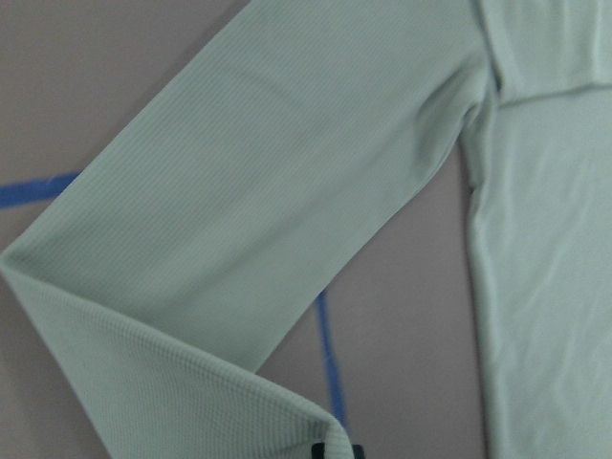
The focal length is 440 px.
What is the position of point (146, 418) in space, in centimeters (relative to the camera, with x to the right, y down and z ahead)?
(-6.8, 7.9, 18.8)

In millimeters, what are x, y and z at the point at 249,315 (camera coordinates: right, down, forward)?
(-33, 48, 259)

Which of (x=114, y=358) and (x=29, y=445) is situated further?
(x=29, y=445)

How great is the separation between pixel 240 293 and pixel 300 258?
4.3 centimetres

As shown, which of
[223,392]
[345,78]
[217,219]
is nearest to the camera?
[223,392]

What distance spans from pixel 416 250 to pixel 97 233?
20.6 centimetres

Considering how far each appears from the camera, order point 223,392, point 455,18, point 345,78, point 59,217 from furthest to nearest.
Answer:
point 455,18, point 345,78, point 59,217, point 223,392

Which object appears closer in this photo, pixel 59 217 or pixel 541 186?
pixel 59 217

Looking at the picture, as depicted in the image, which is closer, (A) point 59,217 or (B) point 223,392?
(B) point 223,392

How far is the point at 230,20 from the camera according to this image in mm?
241

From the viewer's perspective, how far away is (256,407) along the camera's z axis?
17.1 centimetres

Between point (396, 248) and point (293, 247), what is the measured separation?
8.0 centimetres

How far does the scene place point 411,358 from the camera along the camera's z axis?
0.321 metres

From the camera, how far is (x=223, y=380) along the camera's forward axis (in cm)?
17.2

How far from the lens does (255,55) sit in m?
0.249

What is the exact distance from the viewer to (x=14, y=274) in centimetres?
20.0

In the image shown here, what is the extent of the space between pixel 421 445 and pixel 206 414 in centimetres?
21.5

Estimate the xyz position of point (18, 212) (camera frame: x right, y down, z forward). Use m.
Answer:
(-0.132, -0.009, 0.204)

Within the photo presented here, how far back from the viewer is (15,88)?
0.656 feet

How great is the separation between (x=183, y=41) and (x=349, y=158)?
117mm

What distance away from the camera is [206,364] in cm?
17.3

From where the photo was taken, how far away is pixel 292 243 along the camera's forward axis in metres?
0.268

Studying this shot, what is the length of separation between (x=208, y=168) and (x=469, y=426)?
0.942 feet
